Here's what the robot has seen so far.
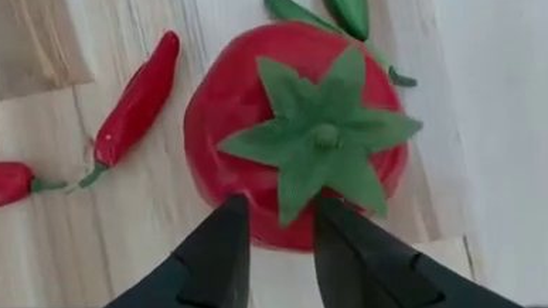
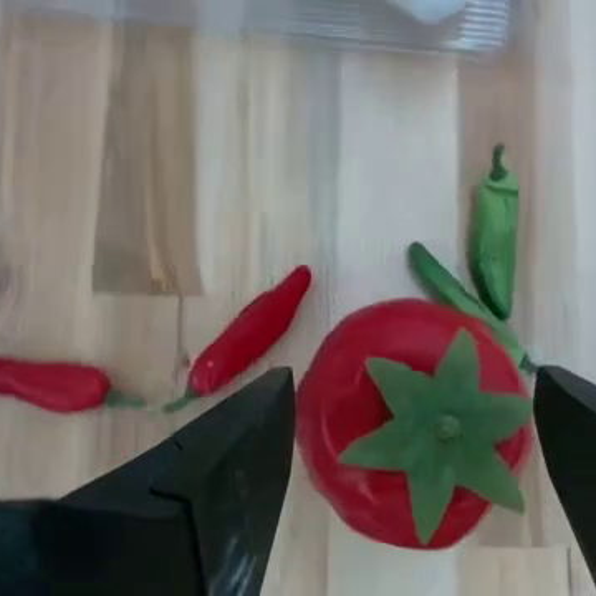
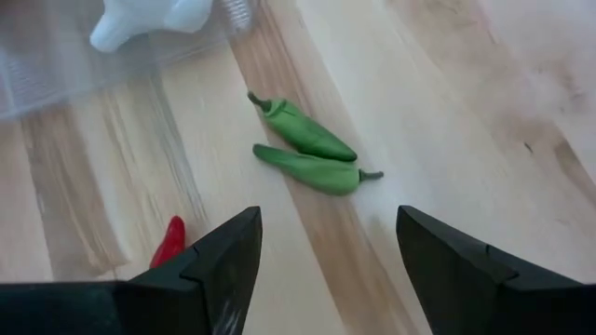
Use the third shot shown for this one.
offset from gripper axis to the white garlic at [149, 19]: 9 centimetres to the left, 7 centimetres up
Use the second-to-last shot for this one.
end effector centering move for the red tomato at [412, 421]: 0 centimetres to the left, 1 centimetre down
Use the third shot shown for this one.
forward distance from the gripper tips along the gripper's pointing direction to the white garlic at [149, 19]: 7 centimetres
